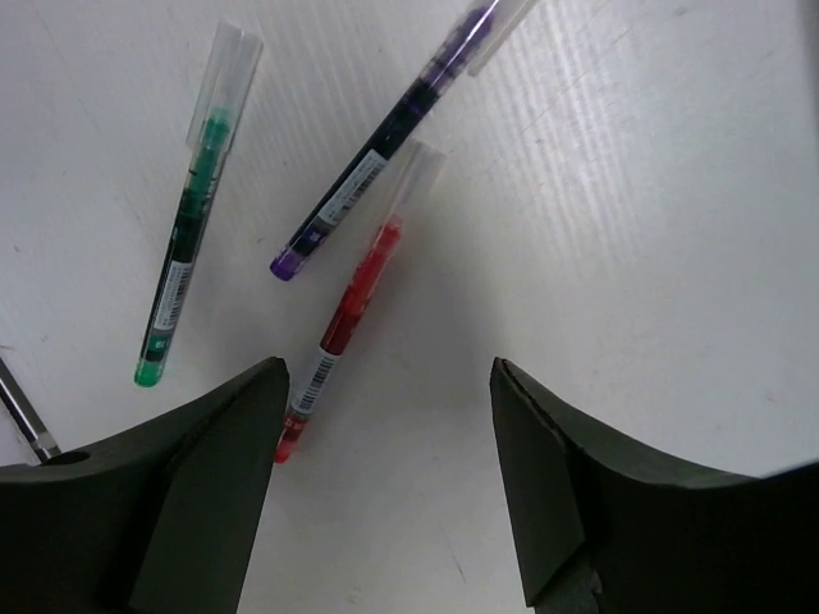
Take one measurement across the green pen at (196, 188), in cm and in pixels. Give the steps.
Real size ≈ 14.2 cm
Opposite edges: (142, 385), (241, 30)
Size in pixels = √((241 - 142)² + (385 - 30)²) = 369 px
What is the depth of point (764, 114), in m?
0.16
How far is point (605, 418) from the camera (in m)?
0.20
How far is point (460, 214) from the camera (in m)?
0.18
